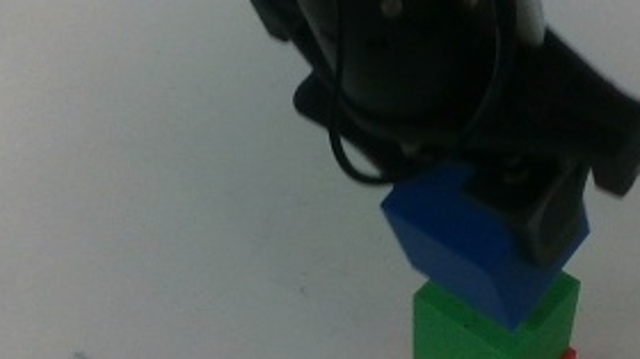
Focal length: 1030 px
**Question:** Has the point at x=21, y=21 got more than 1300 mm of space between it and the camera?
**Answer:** No.

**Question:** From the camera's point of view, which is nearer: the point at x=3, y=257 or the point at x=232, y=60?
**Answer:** point at x=3, y=257

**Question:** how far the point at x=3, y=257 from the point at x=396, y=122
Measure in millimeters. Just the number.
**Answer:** 350

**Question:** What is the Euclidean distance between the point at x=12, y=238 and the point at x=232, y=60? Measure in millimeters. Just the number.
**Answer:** 178

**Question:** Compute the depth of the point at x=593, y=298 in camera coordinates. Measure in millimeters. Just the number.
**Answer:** 532

